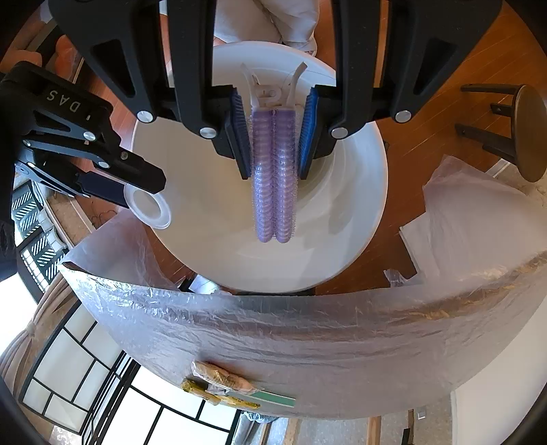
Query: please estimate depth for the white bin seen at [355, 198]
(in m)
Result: 0.205 m
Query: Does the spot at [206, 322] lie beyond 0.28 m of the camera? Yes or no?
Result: No
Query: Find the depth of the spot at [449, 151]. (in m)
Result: 0.553 m
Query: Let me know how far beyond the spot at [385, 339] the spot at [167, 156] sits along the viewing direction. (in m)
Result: 0.128 m
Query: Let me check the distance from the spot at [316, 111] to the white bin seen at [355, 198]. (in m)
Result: 0.152 m
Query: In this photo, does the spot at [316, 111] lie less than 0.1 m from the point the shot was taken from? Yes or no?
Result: Yes
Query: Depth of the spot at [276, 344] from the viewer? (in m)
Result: 0.127 m
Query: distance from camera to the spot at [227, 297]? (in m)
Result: 0.130 m
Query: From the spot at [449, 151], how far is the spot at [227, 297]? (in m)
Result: 0.859 m
